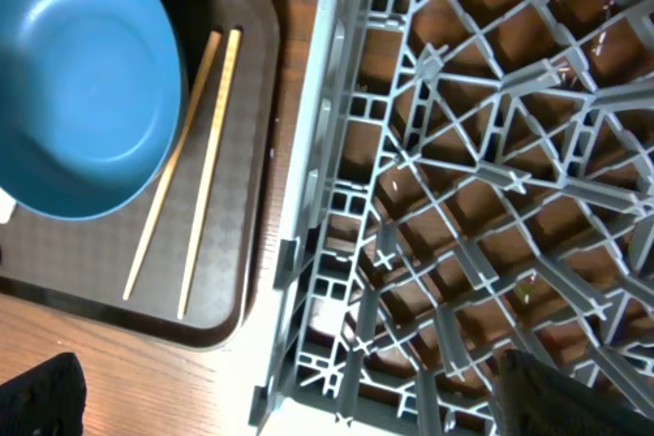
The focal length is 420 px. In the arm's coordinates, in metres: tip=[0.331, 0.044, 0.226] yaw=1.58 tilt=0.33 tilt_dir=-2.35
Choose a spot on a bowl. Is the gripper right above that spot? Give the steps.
Bowl: pixel (65, 67)
Spot straight below the gripper: (355, 219)
Offset right in the image ~ -0.242 m
Offset up in the image ~ 0.120 m
Image right, in the arm's axes = (cos(yaw), sin(yaw)) = (cos(1.58), sin(1.58)) = (-0.009, 1.000)
Image up, in the arm's axes = (-sin(yaw), cos(yaw)) = (-1.000, -0.009)
Move = offset right * image right + offset up * image up = -0.242 * (-0.009, 1.000) + 0.120 * (-1.000, -0.009) = (-0.118, -0.243) m
New position = tip + move = (0.331, 0.044) + (-0.118, -0.243) = (0.213, -0.199) m
Length of the move = sqrt((-0.118)**2 + (-0.243)**2) = 0.270 m
Lined up (within 0.02 m)? 0.270 >= 0.02, so no
